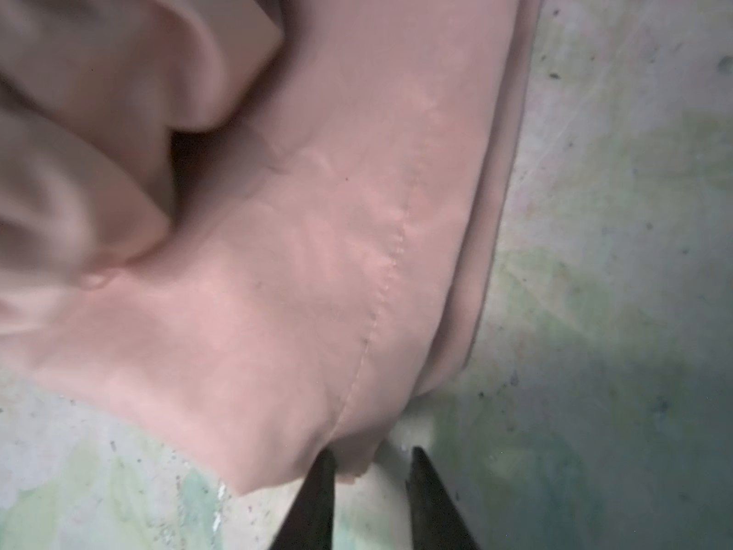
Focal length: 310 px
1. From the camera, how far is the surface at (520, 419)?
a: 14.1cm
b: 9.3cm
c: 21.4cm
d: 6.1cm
b
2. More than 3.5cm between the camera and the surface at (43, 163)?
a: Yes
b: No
a
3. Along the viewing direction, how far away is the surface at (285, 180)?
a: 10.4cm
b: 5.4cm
a
